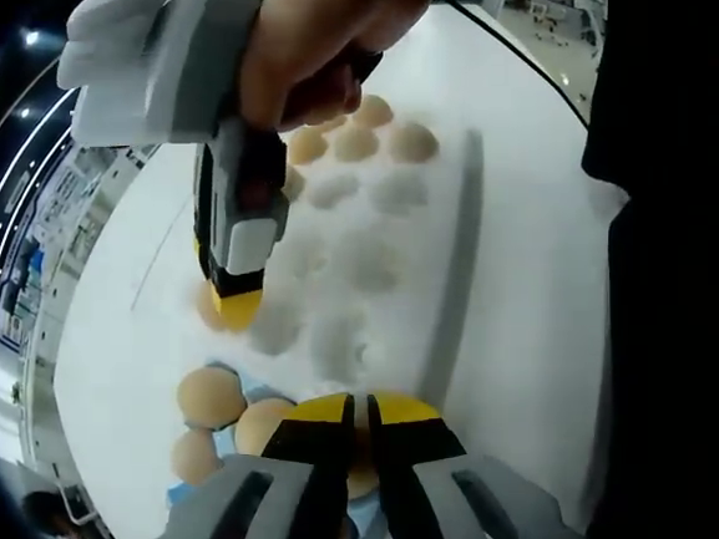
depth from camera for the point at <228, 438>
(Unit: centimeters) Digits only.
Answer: 12.2
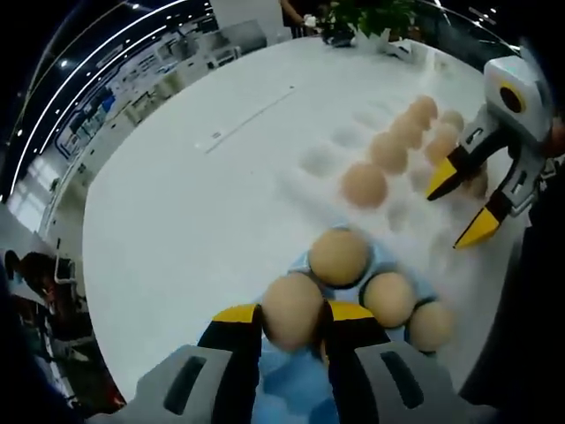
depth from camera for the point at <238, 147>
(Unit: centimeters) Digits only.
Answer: 27.6
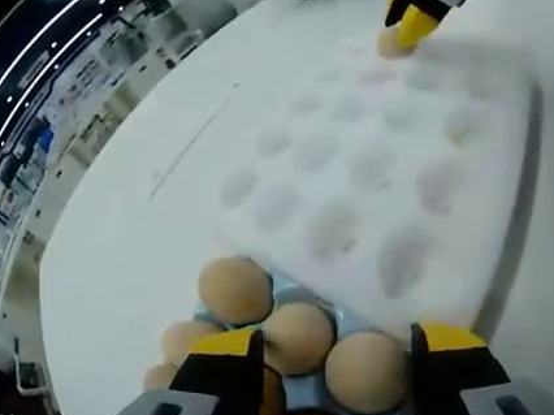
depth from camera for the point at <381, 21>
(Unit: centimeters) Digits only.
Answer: 36.4
